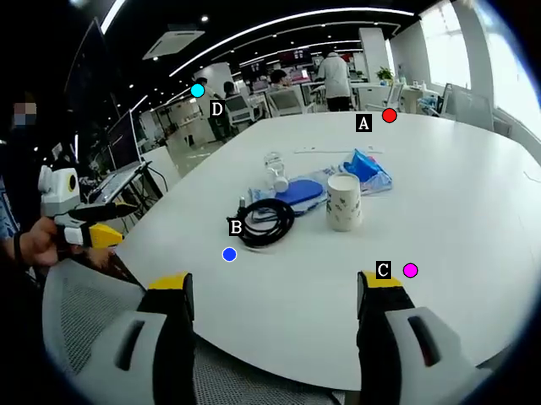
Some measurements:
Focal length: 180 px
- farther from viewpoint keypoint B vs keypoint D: keypoint D
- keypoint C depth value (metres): 0.19
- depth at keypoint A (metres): 0.76
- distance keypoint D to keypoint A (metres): 3.51
